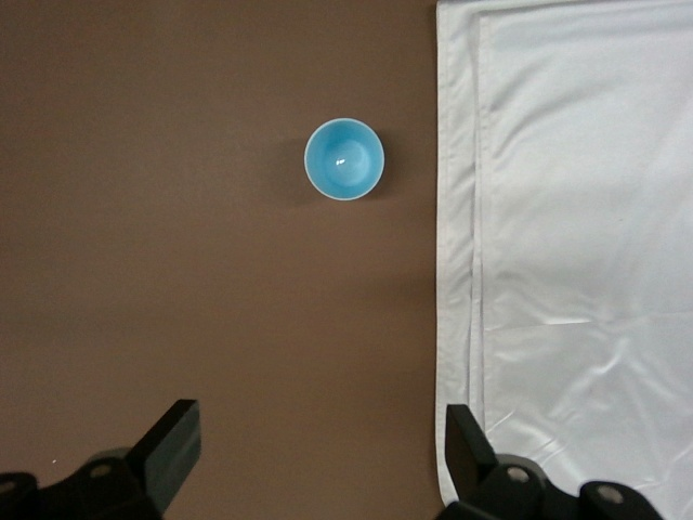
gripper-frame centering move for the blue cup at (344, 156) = 4 mm right; 157 mm up
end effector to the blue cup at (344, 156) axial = 328 mm
